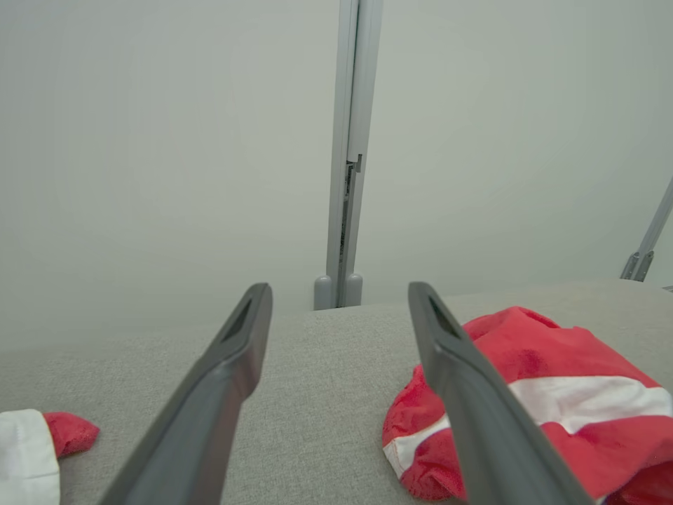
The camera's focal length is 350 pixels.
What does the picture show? A gripper's two grey fingers are above a grey textured surface, with a crumpled red and white cloth on the right, a bit of white and red cloth on the left, and pale panels with metal posts behind.
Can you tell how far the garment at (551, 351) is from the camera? 20.2 cm
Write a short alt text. Two gripper fingers reach over a grey surface with red and white cloth on it.
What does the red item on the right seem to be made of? Soft fabric
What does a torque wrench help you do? It helps you tighten a bolt or nut to a set torque.
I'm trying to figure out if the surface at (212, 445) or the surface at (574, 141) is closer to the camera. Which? the surface at (212, 445)
